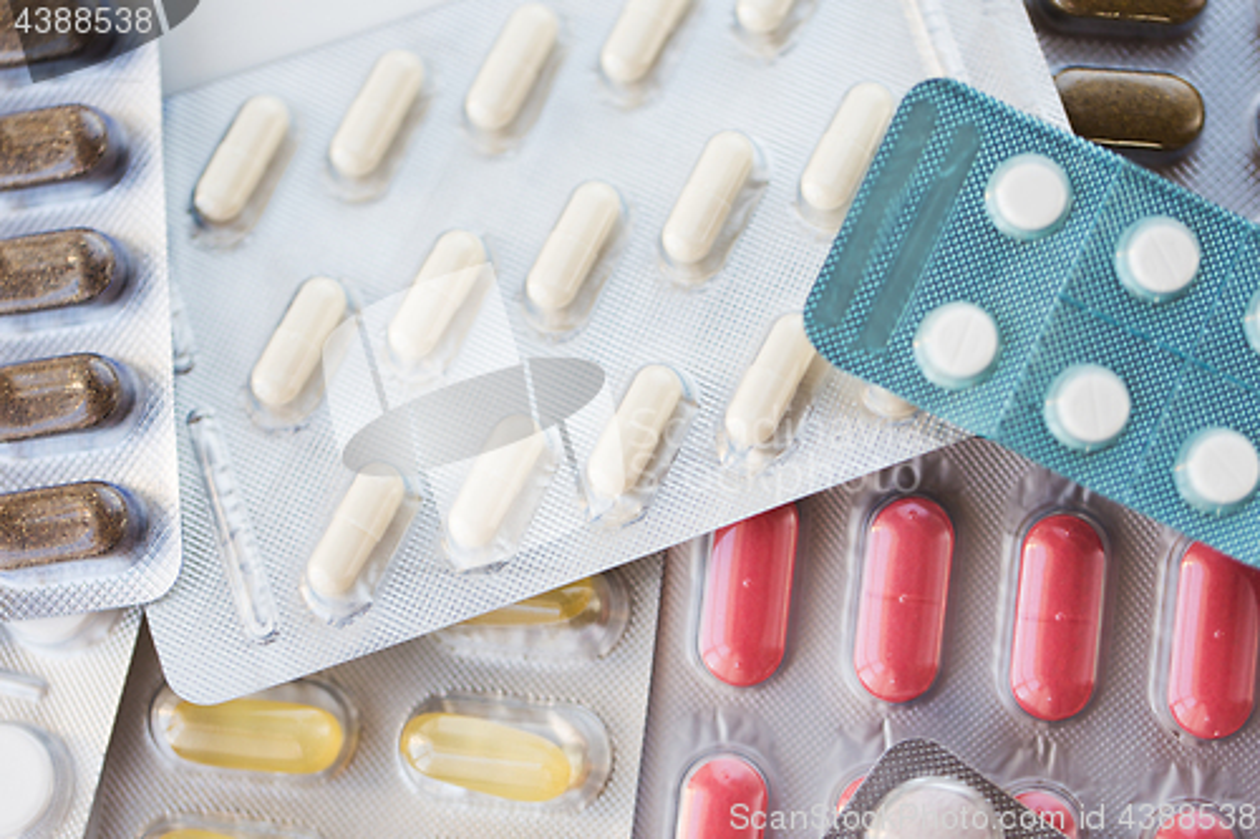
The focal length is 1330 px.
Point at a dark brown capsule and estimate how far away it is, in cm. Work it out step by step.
Position in the image: (1132, 109)
Opposite edges: (1059, 94), (1200, 124)
Apparent size = sqrt((1200 - 1059)**2 + (124 - 94)**2) = 144 px
Physical size ~ 1.6 cm
Distance = focal length * physical size / apparent size = 1330 * 1.6 / 144 = 14.8 cm
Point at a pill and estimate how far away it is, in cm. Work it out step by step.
Position in the image: (1057, 618)
Opposite edges: (1049, 721), (1067, 515)
Apparent size = sqrt((1067 - 1049)**2 + (721 - 515)**2) = 207 px
Physical size ~ 2.3 cm
Distance = focal length * physical size / apparent size = 1330 * 2.3 / 207 = 14.8 cm
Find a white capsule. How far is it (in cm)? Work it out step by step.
Position in the image: (437, 296)
Opposite edges: (399, 359), (472, 235)
Apparent size = sqrt((472 - 399)**2 + (359 - 235)**2) = 144 px
Physical size ~ 1.5 cm
Distance = focal length * physical size / apparent size = 1330 * 1.5 / 144 = 13.9 cm
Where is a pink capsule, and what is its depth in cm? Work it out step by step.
Position in the image: (903, 598)
Opposite edges: (890, 701), (916, 497)
Apparent size = sqrt((916 - 890)**2 + (701 - 497)**2) = 206 px
Physical size ~ 2.3 cm
Distance = focal length * physical size / apparent size = 1330 * 2.3 / 206 = 14.8 cm
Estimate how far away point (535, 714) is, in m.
0.150
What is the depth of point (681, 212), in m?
0.140
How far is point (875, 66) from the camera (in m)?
0.142
